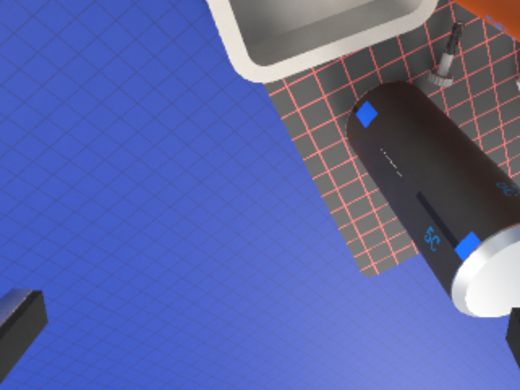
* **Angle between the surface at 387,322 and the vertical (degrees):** 90
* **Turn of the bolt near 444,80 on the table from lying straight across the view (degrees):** 81
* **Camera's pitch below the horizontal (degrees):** 51
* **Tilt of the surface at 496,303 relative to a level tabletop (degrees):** 0
